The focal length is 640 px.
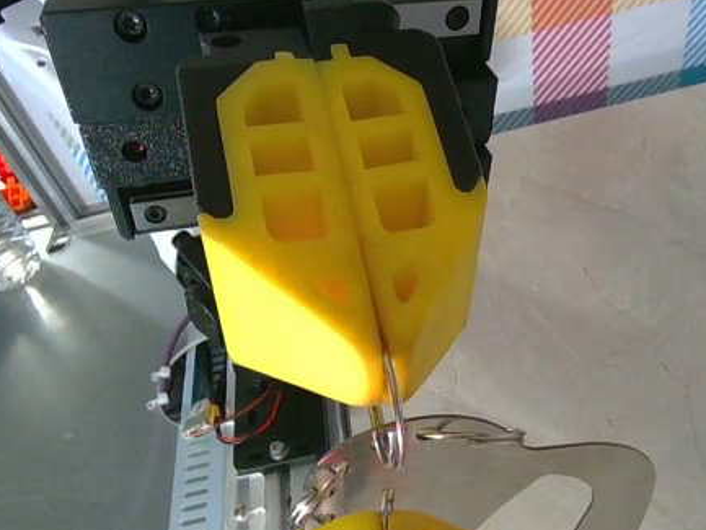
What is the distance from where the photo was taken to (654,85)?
0.76 m

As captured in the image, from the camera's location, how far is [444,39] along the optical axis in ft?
0.53

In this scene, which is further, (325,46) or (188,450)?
(188,450)

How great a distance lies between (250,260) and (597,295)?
457 mm

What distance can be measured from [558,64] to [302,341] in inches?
27.78

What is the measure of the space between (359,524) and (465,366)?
41.2 centimetres

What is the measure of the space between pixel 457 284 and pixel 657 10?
723mm

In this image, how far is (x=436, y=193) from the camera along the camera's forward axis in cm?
11.0

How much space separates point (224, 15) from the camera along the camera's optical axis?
13.8cm

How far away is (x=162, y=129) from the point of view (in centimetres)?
15.0

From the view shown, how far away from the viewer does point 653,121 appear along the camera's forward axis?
65.9 cm

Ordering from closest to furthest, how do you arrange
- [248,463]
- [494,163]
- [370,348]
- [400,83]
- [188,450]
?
[370,348] → [400,83] → [248,463] → [188,450] → [494,163]

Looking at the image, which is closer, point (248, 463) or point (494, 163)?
point (248, 463)

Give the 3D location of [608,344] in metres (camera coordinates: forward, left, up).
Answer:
(0.469, -0.192, -0.060)

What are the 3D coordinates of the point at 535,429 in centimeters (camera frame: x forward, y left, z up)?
(43.1, -12.6, -11.4)

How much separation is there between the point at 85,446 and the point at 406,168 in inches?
18.97

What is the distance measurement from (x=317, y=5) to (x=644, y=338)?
414 millimetres

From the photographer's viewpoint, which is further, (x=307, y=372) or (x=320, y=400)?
(x=320, y=400)

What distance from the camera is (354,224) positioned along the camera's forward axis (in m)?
0.11

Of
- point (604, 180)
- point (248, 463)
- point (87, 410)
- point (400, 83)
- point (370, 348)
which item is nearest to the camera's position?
point (370, 348)

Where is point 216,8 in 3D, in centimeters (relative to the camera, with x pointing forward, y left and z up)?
(13.6, 2.8, 5.2)

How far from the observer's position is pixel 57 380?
571mm

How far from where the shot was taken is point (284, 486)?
443mm
